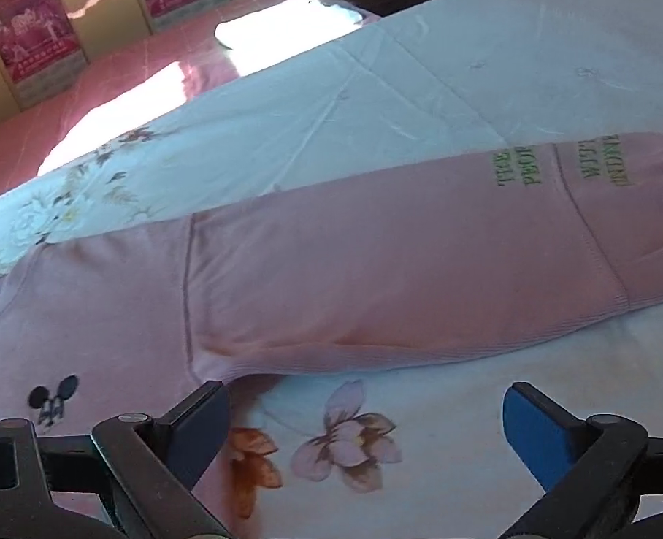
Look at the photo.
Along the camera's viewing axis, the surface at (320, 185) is 413 millimetres out.
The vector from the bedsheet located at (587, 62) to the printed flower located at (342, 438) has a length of 400 millimetres.
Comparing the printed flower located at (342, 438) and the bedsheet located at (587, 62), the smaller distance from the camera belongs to the printed flower.
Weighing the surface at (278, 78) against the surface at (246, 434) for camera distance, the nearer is the surface at (246, 434).
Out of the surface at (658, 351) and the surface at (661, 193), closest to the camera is the surface at (658, 351).
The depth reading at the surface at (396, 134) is 433 millimetres.
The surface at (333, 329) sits 306 millimetres from the camera.
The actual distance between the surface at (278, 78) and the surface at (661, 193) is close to 416 millimetres.
